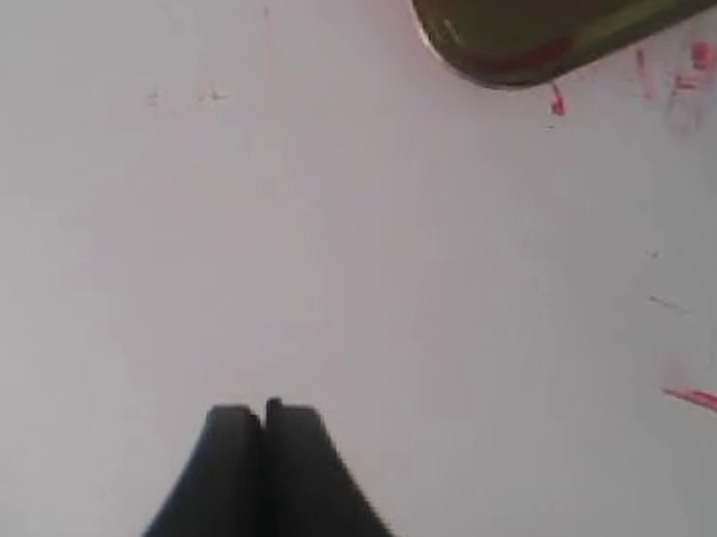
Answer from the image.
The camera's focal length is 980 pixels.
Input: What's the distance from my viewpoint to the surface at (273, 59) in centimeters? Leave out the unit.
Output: 28.8
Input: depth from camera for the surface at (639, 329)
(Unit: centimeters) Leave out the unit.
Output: 29.9
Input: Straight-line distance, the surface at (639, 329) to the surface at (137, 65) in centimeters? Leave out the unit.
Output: 16.6
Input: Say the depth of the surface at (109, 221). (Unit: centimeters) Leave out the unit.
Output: 28.7
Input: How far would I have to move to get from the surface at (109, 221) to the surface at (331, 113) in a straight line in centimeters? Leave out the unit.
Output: 7.4
